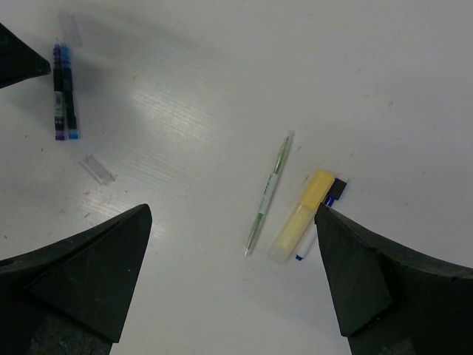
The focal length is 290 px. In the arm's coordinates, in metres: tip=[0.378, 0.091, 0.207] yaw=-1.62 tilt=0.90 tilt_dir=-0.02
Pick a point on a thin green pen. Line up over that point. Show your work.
Thin green pen: pixel (267, 192)
Spot straight below the gripper: (246, 196)
Gap right in the picture ≈ 0.026 m
Gap up in the picture ≈ 0.005 m
Picture right, in the arm's axes = (cos(yaw), sin(yaw)) = (cos(-1.62), sin(-1.62)) = (-0.049, -0.999)
Picture up, in the arm's axes = (-sin(yaw), cos(yaw)) = (0.999, -0.049)
Move = gap right × picture right + gap up × picture up = 0.026 × (-0.049, -0.999) + 0.005 × (0.999, -0.049) = (0.004, -0.026) m
Target = tip + move = (0.378, 0.091) + (0.004, -0.026) = (0.382, 0.065) m
Distance to move = √(0.004² + (-0.026)²) = 0.026 m
Lined up already (within 0.02 m)? 0.026 ≥ 0.02, so no
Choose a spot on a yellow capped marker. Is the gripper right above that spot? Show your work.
Yellow capped marker: pixel (300, 218)
Spot straight below the gripper: (246, 196)
Gap right in the picture ≈ 0.061 m
Gap up in the picture ≈ -0.024 m
Picture right, in the arm's axes = (cos(yaw), sin(yaw)) = (cos(-1.62), sin(-1.62)) = (-0.049, -0.999)
Picture up, in the arm's axes = (-sin(yaw), cos(yaw)) = (0.999, -0.049)
Move = gap right × picture right + gap up × picture up = 0.061 × (-0.049, -0.999) + (-0.024) × (0.999, -0.049) = (-0.027, -0.060) m
Target = tip + move = (0.378, 0.091) + (-0.027, -0.060) = (0.351, 0.031) m
Distance to move = √((-0.027)² + (-0.060)²) = 0.066 m
Lined up (within 0.02 m)? 0.066 ≥ 0.02, so no
